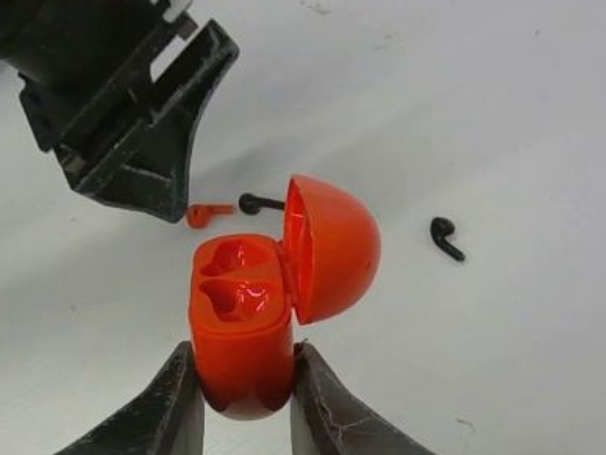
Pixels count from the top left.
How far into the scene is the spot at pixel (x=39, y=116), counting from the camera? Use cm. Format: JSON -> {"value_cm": 28.8}
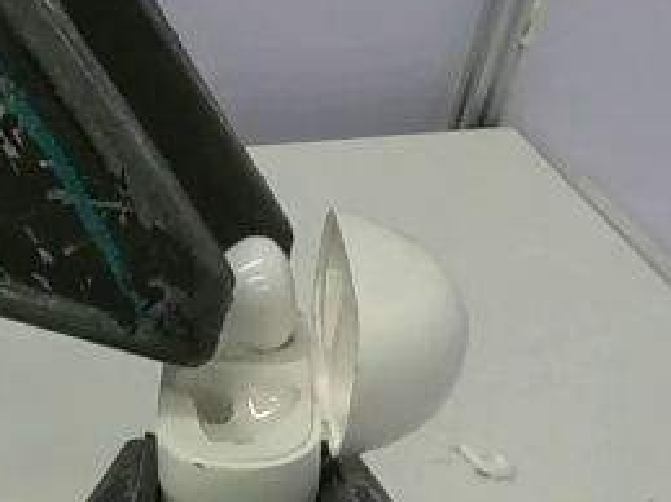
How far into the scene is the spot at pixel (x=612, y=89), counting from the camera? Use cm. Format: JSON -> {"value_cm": 81.0}
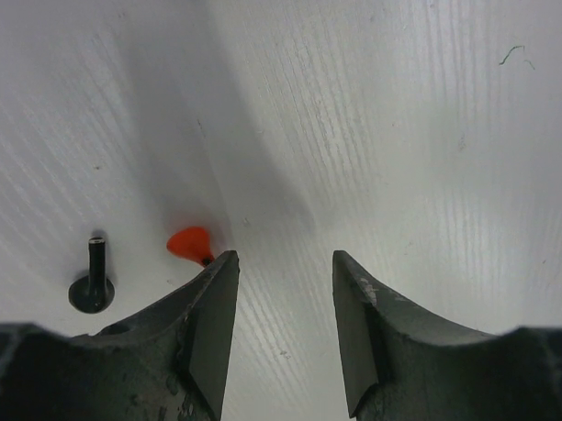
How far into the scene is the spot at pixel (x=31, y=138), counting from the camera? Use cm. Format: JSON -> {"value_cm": 11.4}
